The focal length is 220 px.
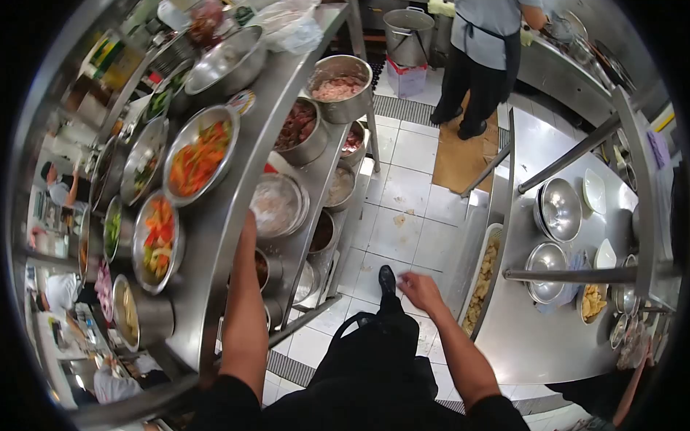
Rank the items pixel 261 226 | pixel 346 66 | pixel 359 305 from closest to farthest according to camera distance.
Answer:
1. pixel 261 226
2. pixel 346 66
3. pixel 359 305

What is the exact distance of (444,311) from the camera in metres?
0.427

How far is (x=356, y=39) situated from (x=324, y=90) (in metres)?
0.196

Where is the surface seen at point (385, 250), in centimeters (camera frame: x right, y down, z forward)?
(26.1, 22.0, 140.3)

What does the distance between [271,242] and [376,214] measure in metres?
0.934

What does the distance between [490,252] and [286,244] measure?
0.750m

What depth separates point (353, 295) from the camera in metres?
1.370

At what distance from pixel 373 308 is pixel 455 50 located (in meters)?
1.540

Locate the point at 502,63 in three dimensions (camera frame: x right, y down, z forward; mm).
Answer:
(696, -679, 629)

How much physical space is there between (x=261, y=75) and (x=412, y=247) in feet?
4.209

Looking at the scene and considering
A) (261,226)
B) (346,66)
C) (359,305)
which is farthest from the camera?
(359,305)

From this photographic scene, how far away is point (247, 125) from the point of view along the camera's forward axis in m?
0.312

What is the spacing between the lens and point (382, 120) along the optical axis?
1.604 meters

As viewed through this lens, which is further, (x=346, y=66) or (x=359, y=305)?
(x=359, y=305)

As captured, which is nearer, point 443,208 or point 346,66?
point 346,66

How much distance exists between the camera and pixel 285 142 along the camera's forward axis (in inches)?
22.29

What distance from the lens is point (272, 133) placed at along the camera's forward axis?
0.315m

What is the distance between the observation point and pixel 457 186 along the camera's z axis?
1380 millimetres

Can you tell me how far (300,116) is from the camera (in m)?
0.563

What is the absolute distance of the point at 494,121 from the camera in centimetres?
144.5

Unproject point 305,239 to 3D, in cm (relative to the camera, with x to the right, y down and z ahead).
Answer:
(-10.8, 6.5, 60.1)

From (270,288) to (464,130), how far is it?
58.94 inches
